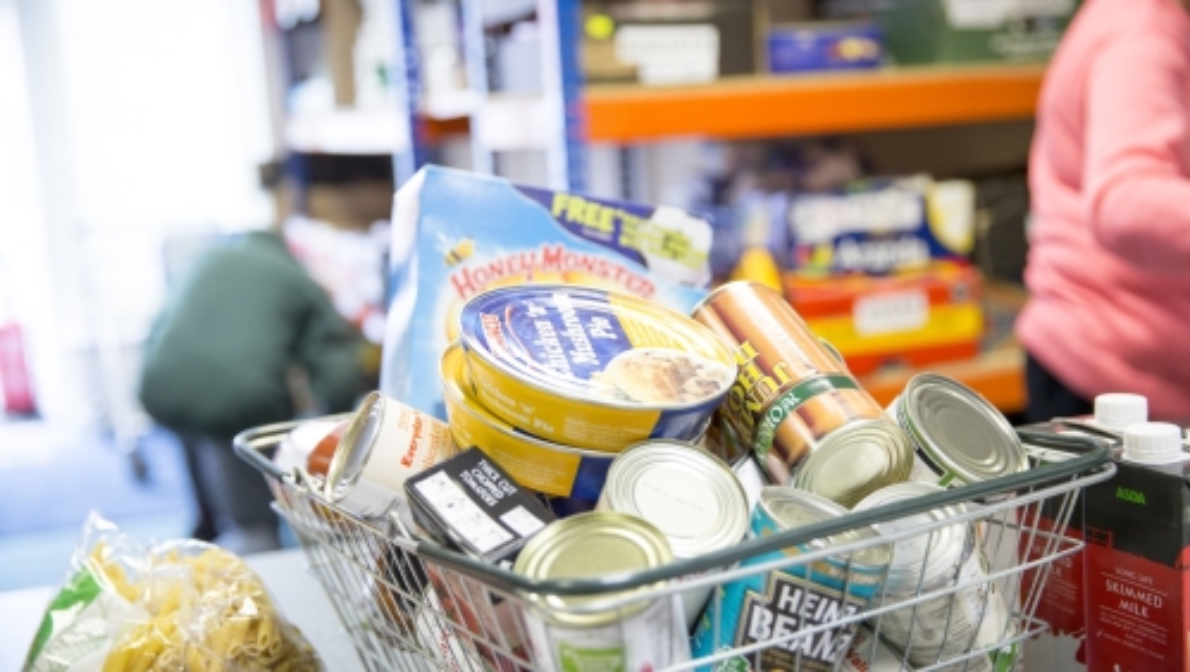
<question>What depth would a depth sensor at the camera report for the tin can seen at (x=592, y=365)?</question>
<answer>Maybe 95.0 cm.</answer>
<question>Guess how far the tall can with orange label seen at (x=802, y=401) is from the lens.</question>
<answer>Roughly 95.0 cm from the viewpoint.</answer>
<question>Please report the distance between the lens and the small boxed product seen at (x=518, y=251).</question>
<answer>Close to 110.1 cm.</answer>
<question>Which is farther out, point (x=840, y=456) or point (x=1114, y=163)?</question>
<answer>My answer is point (x=1114, y=163).</answer>
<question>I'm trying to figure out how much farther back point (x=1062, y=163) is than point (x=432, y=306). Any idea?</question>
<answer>By about 45.8 cm.</answer>
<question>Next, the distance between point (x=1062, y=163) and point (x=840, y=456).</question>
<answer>Around 68.2 cm, point to point.</answer>
